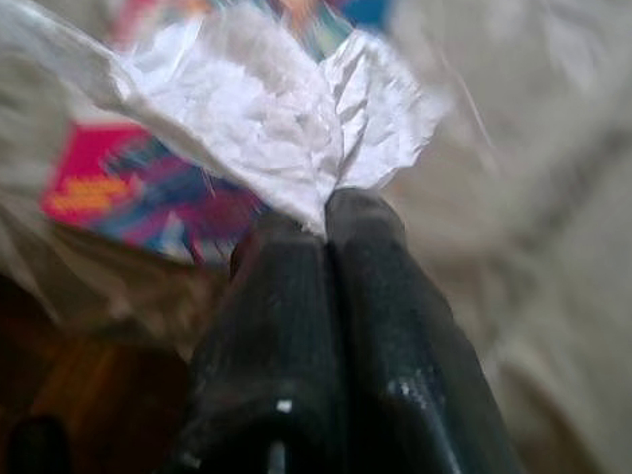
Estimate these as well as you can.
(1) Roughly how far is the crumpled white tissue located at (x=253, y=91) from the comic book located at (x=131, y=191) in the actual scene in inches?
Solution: 6.7 inches
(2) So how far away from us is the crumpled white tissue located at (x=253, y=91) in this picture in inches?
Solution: 4.5 inches
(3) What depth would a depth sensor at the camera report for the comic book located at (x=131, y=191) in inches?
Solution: 10.4 inches
